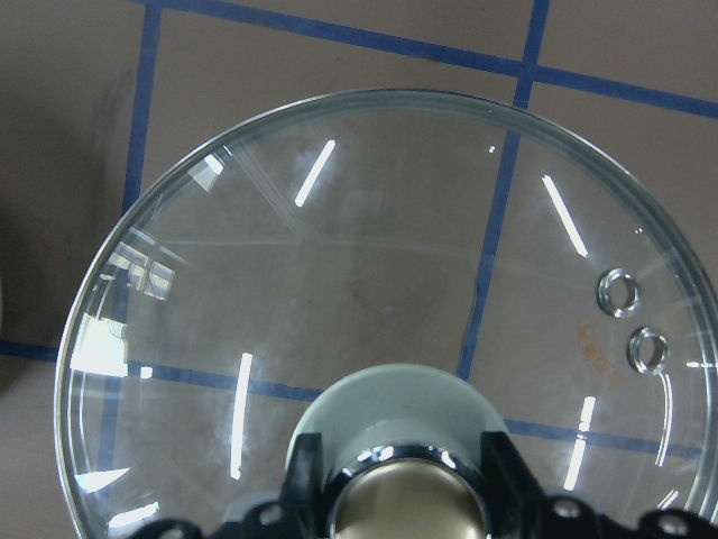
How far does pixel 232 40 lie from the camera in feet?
1.05

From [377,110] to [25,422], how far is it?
0.33 meters

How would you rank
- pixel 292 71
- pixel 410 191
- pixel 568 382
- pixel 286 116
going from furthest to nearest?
pixel 568 382, pixel 292 71, pixel 410 191, pixel 286 116

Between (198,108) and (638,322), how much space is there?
301mm

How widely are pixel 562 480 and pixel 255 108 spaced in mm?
327

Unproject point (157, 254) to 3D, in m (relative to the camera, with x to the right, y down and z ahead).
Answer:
(-0.085, -0.005, 0.211)

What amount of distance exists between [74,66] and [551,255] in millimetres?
320

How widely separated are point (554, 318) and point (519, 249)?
0.05 metres

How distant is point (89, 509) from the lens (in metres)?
0.19

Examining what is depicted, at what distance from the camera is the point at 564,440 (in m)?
0.37

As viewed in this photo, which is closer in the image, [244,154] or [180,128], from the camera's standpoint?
[244,154]

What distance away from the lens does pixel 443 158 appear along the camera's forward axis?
0.966ft

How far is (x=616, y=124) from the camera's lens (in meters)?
0.34

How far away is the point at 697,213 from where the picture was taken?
351 mm

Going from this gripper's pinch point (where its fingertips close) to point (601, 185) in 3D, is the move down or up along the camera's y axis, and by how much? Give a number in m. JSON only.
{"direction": "up", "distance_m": 0.091}

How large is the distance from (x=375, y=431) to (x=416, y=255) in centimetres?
19.9

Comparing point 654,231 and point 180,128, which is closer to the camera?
point 654,231

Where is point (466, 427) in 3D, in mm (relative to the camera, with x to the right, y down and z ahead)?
(29, 46, 148)

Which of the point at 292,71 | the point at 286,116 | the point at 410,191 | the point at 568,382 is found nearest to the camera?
the point at 286,116

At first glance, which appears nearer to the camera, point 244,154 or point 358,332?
point 244,154

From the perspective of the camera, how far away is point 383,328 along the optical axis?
1.108 ft

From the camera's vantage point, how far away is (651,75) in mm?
335

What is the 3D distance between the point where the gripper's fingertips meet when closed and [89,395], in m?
0.12

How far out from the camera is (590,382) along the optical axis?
34.9cm

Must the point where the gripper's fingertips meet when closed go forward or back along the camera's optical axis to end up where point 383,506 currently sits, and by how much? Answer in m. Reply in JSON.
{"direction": "back", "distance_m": 0.037}

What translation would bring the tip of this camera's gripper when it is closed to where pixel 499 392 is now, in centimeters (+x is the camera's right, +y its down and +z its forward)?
(8.5, 3.0, 21.1)

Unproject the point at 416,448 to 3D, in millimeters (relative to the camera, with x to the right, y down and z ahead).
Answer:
(13, 45, 128)
